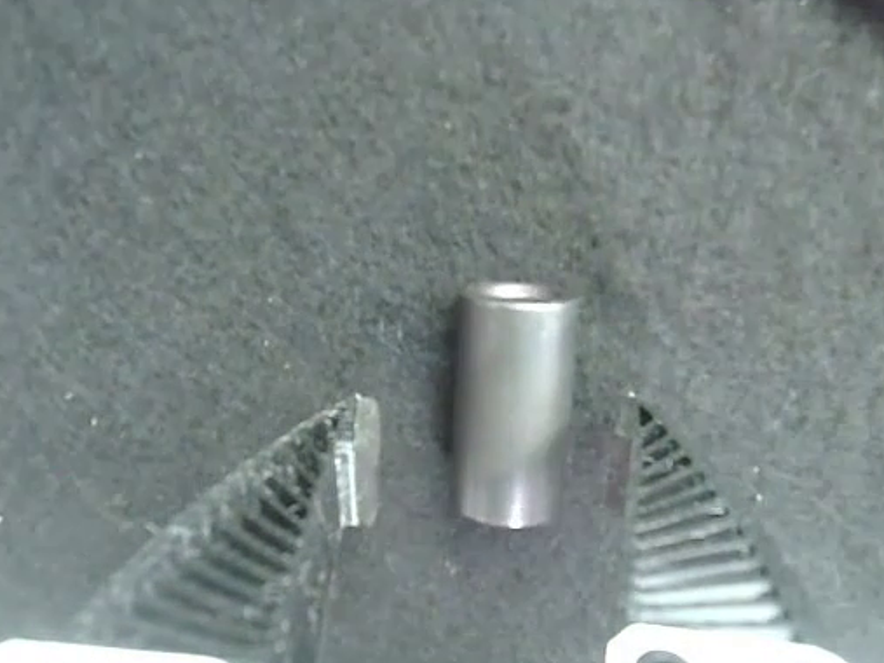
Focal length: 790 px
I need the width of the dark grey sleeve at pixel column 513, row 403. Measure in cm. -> 1.9 centimeters
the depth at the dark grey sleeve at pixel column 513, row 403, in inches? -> 5.0 inches
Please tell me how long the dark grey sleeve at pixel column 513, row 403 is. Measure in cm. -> 4.1 centimeters
